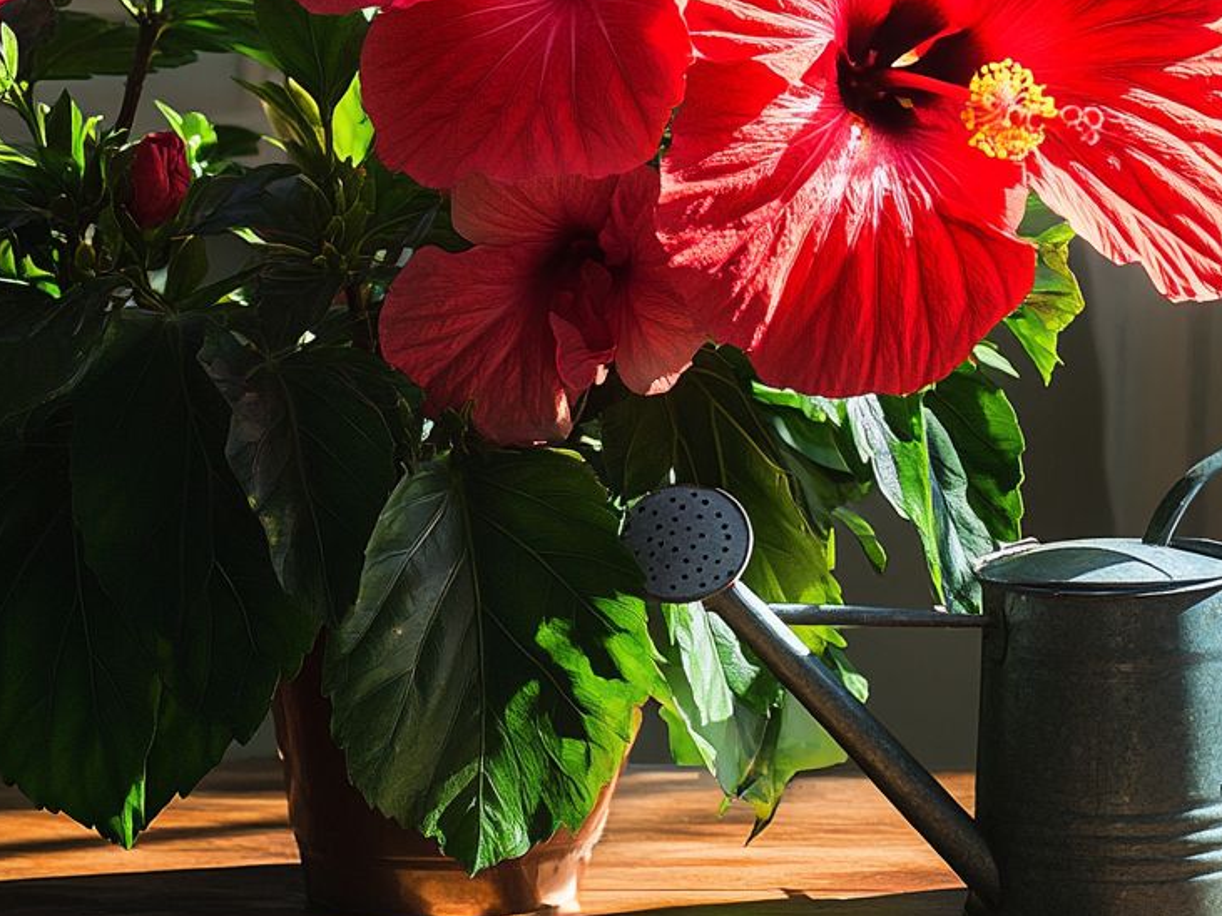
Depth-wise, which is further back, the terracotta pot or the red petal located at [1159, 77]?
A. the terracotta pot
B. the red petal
A. the terracotta pot
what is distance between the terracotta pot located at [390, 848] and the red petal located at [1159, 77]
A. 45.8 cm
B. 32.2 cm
B. 32.2 cm
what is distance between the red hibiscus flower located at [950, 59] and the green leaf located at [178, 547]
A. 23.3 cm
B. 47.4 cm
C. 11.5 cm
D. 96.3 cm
A. 23.3 cm
